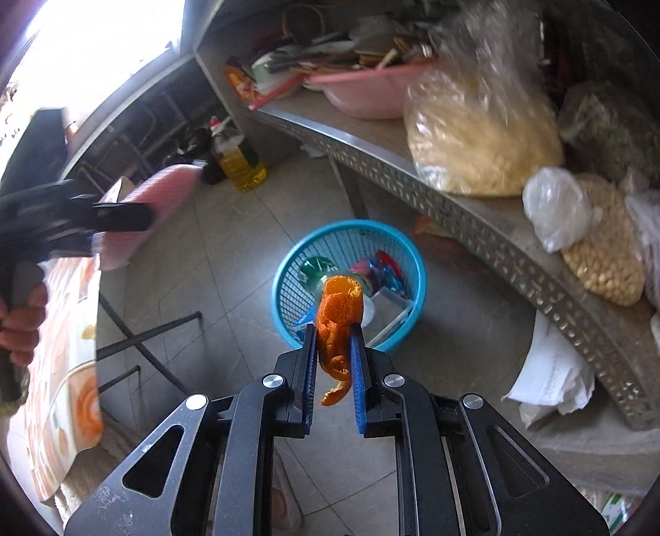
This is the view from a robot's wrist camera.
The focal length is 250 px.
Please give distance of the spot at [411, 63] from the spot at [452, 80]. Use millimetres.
72 millimetres or so.
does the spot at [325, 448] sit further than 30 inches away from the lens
No.
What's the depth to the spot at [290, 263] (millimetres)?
Around 431 millimetres.
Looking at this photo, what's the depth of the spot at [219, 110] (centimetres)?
It's about 103.1 centimetres away.
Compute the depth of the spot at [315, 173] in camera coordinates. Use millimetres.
I'd say 894 millimetres.
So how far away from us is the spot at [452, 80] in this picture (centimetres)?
Its depth is about 17.6 centimetres.
